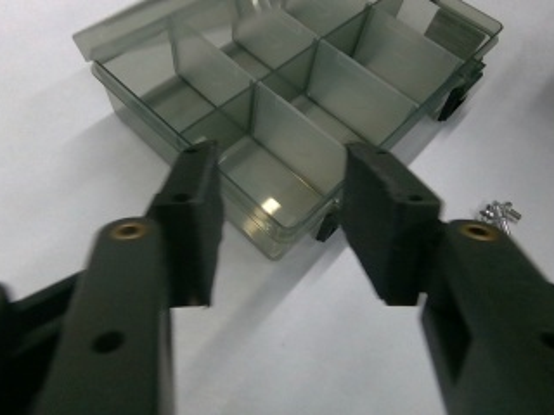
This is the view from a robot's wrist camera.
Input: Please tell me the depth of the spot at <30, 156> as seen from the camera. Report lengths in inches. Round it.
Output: Approx. 8 in.
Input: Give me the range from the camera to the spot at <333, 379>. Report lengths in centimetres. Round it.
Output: Approx. 16 cm.
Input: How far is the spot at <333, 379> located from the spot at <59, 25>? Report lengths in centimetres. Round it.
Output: Approx. 27 cm.
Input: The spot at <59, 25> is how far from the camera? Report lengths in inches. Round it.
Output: Approx. 9 in.
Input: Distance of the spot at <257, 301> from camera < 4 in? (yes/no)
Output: No.
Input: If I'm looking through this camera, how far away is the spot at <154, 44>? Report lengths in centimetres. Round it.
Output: Approx. 20 cm.
